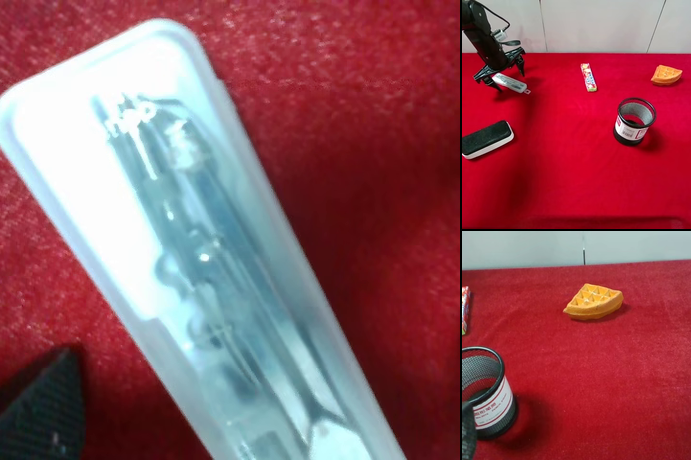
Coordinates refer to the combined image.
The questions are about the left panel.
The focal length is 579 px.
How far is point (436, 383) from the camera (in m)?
0.140
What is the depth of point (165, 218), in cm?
10.3
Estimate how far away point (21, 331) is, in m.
0.116
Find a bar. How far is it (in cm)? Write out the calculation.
Pixel: (183, 259)
Edges: (118, 317), (292, 232)
Size in pixels = sqrt((292 - 118)^2 + (317 - 232)^2) = 194 px
Real size ≈ 3.8 cm
Distance from the camera = focal length * real size / size in pixels = 579 * 3.8 / 194 = 11.3 cm
